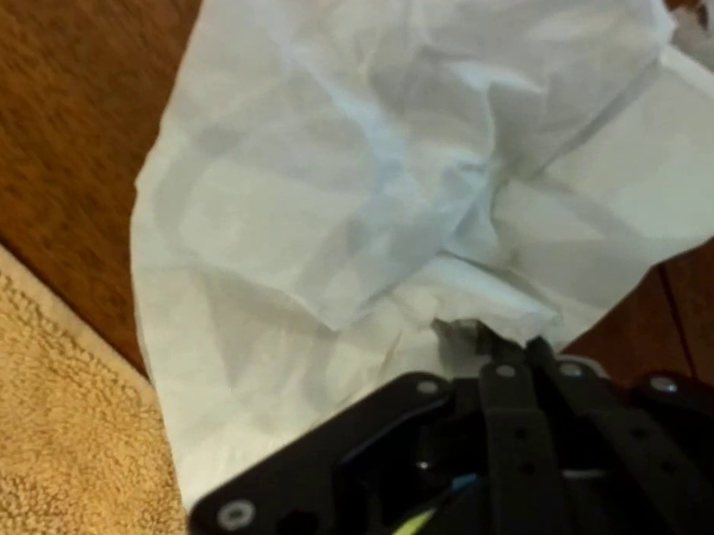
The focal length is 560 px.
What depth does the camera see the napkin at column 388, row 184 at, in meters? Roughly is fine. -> 0.13 m
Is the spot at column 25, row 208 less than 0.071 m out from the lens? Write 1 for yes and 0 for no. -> 0
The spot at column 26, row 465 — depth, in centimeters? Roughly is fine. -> 18 cm
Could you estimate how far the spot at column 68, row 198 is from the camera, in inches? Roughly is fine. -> 6 in
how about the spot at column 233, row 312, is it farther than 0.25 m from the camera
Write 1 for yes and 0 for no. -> 0
